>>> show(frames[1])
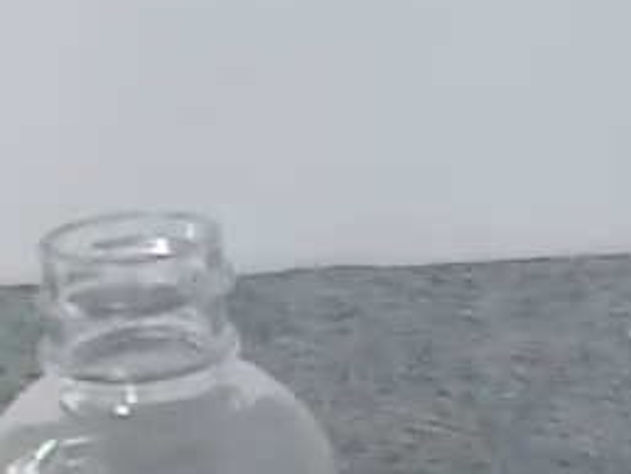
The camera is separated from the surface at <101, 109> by 469 millimeters.
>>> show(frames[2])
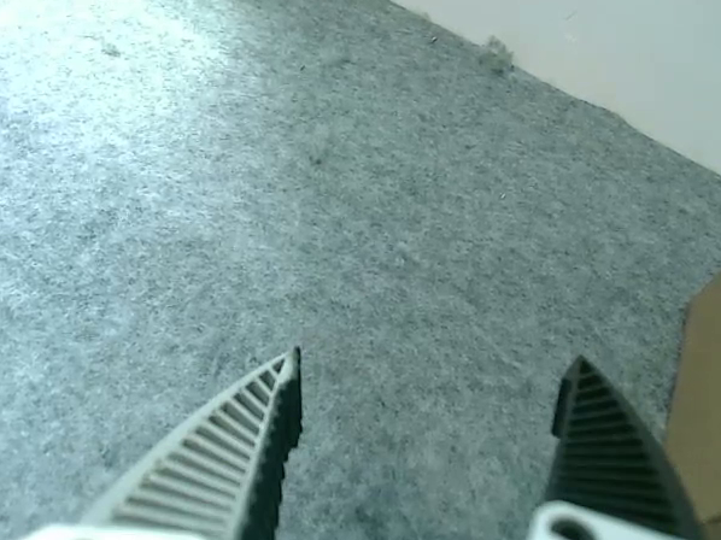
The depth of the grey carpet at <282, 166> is 310 millimeters.
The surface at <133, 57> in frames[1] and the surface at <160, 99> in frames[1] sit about 21 millimeters from each other.
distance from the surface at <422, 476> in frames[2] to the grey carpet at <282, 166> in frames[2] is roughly 184 millimeters
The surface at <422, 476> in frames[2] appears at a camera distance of 210 millimeters.
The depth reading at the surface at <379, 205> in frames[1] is 501 millimeters.
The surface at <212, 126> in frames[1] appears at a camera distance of 477 millimeters.
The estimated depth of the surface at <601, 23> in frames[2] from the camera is 422 millimeters.
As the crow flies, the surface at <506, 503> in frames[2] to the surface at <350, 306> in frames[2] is 106 millimeters.
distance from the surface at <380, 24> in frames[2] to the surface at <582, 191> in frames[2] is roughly 220 millimeters
